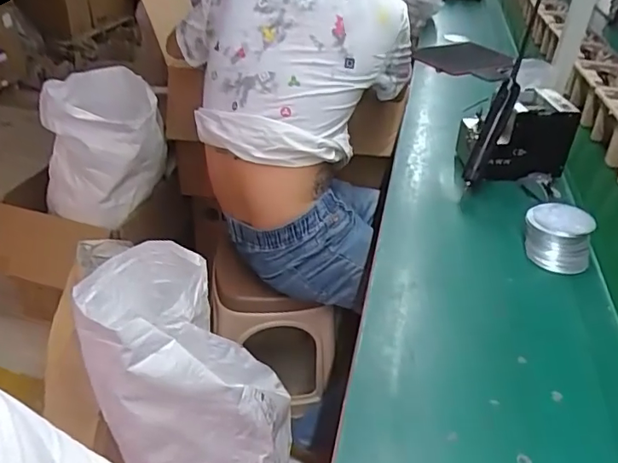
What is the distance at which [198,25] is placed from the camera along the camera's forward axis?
115.1 centimetres

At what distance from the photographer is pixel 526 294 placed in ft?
2.555

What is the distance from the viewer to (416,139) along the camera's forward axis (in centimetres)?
120.9

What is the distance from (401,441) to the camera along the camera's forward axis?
1.850 ft

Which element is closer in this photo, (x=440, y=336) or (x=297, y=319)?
(x=440, y=336)

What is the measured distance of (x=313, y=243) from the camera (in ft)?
3.441

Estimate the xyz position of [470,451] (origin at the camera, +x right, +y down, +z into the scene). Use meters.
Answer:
(0.168, 0.230, 0.554)

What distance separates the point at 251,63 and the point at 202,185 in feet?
1.985

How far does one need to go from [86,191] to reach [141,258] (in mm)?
497

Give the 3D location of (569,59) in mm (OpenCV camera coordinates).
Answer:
(607, -402, 1233)

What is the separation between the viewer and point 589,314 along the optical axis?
29.68 inches

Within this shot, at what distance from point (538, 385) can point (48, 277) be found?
1.283m

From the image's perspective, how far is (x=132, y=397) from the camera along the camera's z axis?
0.745 meters

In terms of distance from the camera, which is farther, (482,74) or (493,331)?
(482,74)

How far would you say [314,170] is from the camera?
102.6 cm

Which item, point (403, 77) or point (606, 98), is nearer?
point (403, 77)

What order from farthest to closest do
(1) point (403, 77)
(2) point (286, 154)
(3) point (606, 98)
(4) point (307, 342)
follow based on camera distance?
(4) point (307, 342), (3) point (606, 98), (1) point (403, 77), (2) point (286, 154)

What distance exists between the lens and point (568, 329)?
0.725 m

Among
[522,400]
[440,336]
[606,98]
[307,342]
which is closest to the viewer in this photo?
[522,400]

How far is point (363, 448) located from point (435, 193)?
23.06 inches

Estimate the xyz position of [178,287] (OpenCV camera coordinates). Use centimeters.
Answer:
(-25.6, 11.0, 104.1)

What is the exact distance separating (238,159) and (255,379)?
1.473 feet

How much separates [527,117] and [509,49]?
1199 millimetres
